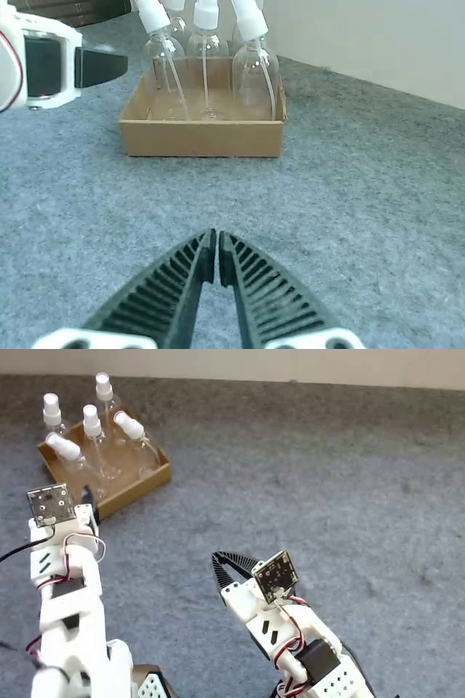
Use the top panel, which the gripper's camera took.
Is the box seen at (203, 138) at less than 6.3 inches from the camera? No
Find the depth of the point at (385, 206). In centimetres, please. 27.4
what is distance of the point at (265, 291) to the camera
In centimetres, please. 9.3
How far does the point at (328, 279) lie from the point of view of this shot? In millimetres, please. 223
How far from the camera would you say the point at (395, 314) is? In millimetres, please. 204
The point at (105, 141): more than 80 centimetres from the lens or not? No
